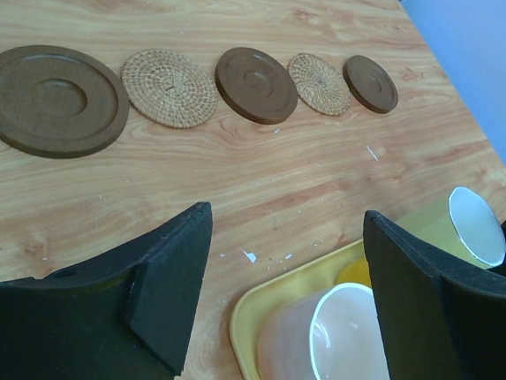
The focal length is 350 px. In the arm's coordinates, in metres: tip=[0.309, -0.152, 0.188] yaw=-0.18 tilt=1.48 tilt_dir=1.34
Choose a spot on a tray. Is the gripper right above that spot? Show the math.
Tray: at (316, 276)
Going straight down, the gripper lands at: (181, 298)
Error right in the picture ≈ 0.131 m
Error up in the picture ≈ 0.041 m
Picture right, in the arm's axes = (cos(yaw), sin(yaw)) = (cos(-0.18), sin(-0.18)) = (0.984, -0.179)
Picture up, in the arm's axes = (-sin(yaw), cos(yaw)) = (0.179, 0.984)
Move = error right * picture right + error up * picture up = 0.131 * (0.984, -0.179) + 0.041 * (0.179, 0.984) = (0.136, 0.017) m
New position = tip + move = (0.309, -0.152) + (0.136, 0.017) = (0.445, -0.135) m
Length of the move = sqrt(0.136^2 + 0.017^2) = 0.137 m
Lined up (within 0.02 m)? 0.137 >= 0.02, so no
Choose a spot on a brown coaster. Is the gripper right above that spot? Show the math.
Brown coaster: at (64, 102)
Going straight down, the gripper lands at: (181, 298)
Error right in the picture ≈ -0.134 m
Error up in the picture ≈ 0.141 m
Picture right, in the arm's axes = (cos(yaw), sin(yaw)) = (cos(-0.18), sin(-0.18)) = (0.984, -0.179)
Picture up, in the arm's axes = (-sin(yaw), cos(yaw)) = (0.179, 0.984)
Move = error right * picture right + error up * picture up = -0.134 * (0.984, -0.179) + 0.141 * (0.179, 0.984) = (-0.107, 0.163) m
New position = tip + move = (0.309, -0.152) + (-0.107, 0.163) = (0.202, 0.011) m
Length of the move = sqrt((-0.107)^2 + 0.163^2) = 0.195 m
Lined up (within 0.02 m)? 0.195 >= 0.02, so no
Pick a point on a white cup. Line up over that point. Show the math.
White cup: at (322, 336)
Going straight down, the gripper lands at: (181, 298)
Error right in the picture ≈ 0.128 m
Error up in the picture ≈ -0.017 m
Picture right, in the arm's axes = (cos(yaw), sin(yaw)) = (cos(-0.18), sin(-0.18)) = (0.984, -0.179)
Picture up, in the arm's axes = (-sin(yaw), cos(yaw)) = (0.179, 0.984)
Move = error right * picture right + error up * picture up = 0.128 * (0.984, -0.179) + (-0.017) * (0.179, 0.984) = (0.123, -0.040) m
New position = tip + move = (0.309, -0.152) + (0.123, -0.040) = (0.432, -0.192) m
Length of the move = sqrt(0.123^2 + (-0.040)^2) = 0.129 m
Lined up before moving (within 0.02 m)? 0.129 >= 0.02, so no
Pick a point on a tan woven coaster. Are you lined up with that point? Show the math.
Tan woven coaster: at (168, 87)
Going straight down, the gripper lands at: (181, 298)
Error right in the picture ≈ -0.058 m
Error up in the picture ≈ 0.201 m
Picture right, in the arm's axes = (cos(yaw), sin(yaw)) = (cos(-0.18), sin(-0.18)) = (0.984, -0.179)
Picture up, in the arm's axes = (-sin(yaw), cos(yaw)) = (0.179, 0.984)
Move = error right * picture right + error up * picture up = -0.058 * (0.984, -0.179) + 0.201 * (0.179, 0.984) = (-0.021, 0.208) m
New position = tip + move = (0.309, -0.152) + (-0.021, 0.208) = (0.288, 0.056) m
Length of the move = sqrt((-0.021)^2 + 0.208^2) = 0.209 m
Lined up (within 0.02 m)? 0.209 >= 0.02, so no
